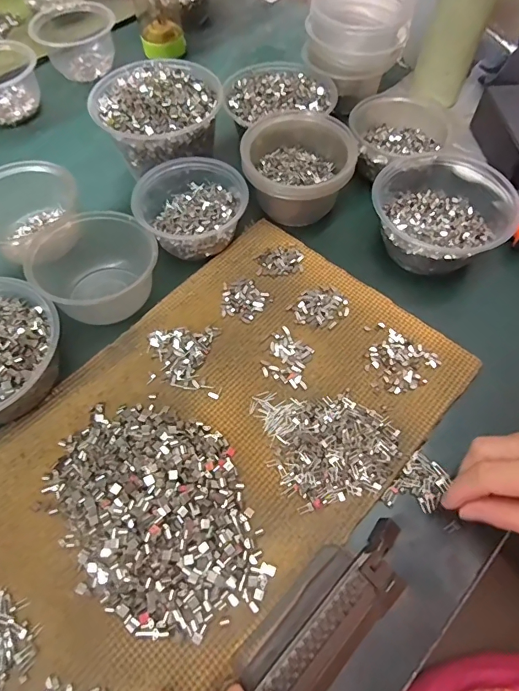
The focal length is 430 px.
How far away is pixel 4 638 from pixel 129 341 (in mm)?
236

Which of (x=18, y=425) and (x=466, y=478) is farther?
(x=18, y=425)

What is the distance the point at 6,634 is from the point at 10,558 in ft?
0.16

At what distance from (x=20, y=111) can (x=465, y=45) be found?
578 millimetres

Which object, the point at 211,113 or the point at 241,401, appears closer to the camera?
the point at 241,401

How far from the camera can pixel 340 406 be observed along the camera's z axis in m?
0.36

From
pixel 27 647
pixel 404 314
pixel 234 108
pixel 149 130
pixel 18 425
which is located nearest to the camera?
pixel 27 647

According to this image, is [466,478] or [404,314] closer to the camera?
[466,478]

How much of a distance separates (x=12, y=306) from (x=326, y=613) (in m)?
0.35

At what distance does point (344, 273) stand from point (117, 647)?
359mm

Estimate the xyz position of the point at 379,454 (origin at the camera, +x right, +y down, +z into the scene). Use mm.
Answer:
(95, 87, 339)

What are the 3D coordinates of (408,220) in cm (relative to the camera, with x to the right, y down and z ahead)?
(16.2, -13.6, 46.5)

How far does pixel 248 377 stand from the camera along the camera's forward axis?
15.00 inches

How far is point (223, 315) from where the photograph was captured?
0.41 meters

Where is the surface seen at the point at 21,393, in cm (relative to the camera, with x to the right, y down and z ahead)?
(-18.8, 3.8, 33.8)

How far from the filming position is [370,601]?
28.5 cm

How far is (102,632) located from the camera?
0.937ft

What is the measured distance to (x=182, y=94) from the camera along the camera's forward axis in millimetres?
462

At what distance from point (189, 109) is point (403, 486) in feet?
1.40

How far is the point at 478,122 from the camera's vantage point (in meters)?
0.53

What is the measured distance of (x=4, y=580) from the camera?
1.000 feet

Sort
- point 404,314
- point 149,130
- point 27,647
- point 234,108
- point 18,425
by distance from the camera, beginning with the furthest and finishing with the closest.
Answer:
point 234,108, point 149,130, point 404,314, point 18,425, point 27,647

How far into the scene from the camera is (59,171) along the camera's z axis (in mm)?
449
